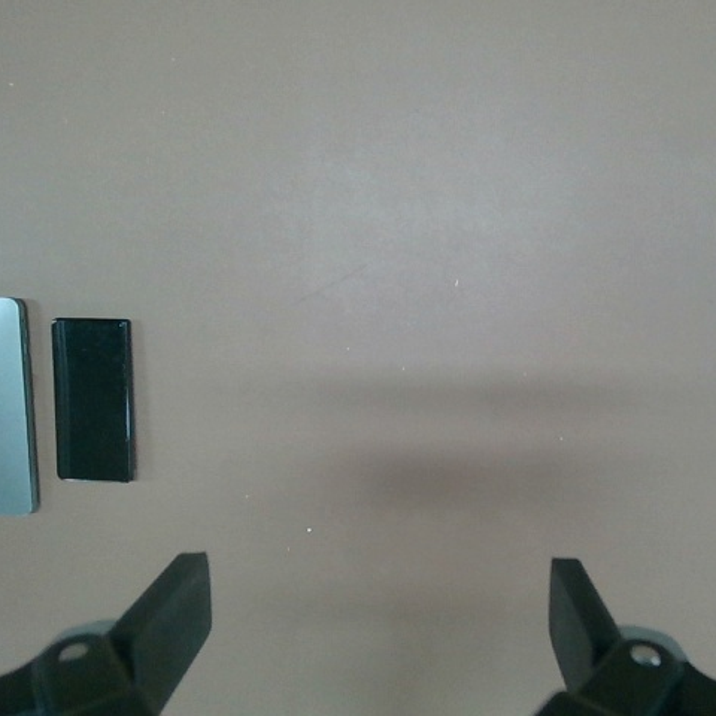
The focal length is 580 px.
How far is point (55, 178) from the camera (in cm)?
52.6
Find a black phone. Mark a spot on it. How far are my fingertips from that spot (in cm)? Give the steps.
Where the fingertips would meet: pixel (386, 570), depth ≈ 16.4 cm
Black phone: pixel (90, 346), depth ≈ 53.9 cm
Forward = object depth − fingertip depth = 53.9 − 16.4 = 37.5 cm
Right of the fingertips ≈ -30.3 cm
Down from the fingertips ≈ -7.2 cm
Total distance = √(forward² + right² + down²) = √(37.5² + (-30.3)² + (-7.2)²) = 48.7 cm
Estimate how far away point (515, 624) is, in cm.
56.9
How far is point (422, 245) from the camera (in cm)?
52.6
